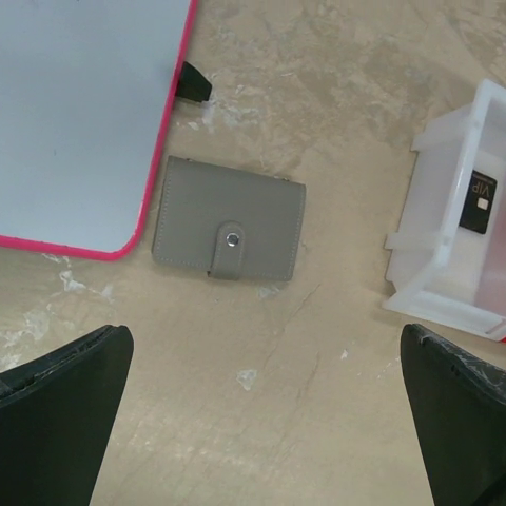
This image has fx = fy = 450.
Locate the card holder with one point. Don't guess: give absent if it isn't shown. x=255, y=216
